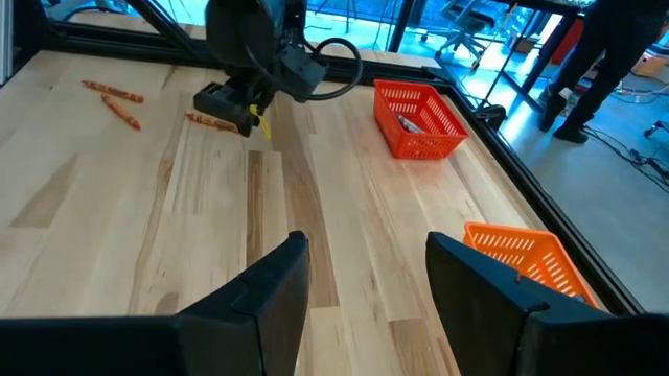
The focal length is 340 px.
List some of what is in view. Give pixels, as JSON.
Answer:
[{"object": "orange mesh basket", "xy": [523, 260]}]

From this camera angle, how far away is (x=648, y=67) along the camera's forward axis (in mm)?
4095

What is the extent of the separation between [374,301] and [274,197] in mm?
167

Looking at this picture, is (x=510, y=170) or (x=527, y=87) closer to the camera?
(x=510, y=170)

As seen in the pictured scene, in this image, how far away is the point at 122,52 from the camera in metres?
0.549

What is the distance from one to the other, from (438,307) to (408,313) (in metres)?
0.261

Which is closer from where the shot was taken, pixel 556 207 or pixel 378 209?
pixel 378 209

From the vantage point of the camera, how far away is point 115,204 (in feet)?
1.158

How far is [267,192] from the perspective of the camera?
411 mm

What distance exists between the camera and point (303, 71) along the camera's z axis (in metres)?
0.389

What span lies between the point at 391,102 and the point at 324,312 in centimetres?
40.2

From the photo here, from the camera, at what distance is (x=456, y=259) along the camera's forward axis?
8.5 centimetres

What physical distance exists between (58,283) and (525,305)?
1.176 feet

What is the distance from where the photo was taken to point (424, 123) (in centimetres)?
60.0

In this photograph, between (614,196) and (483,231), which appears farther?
(614,196)

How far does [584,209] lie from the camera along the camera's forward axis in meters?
2.068

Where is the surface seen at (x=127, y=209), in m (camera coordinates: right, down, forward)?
(-0.225, 0.023, 0.351)

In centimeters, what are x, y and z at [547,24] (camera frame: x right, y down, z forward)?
(210.4, -167.6, 344.7)
